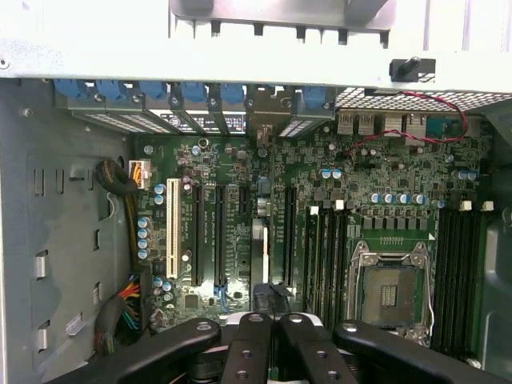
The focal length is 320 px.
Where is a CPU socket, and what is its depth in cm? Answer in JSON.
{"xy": [389, 292], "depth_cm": 29.1}
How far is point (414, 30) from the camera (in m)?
0.30
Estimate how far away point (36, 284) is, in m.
0.16
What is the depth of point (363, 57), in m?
0.13
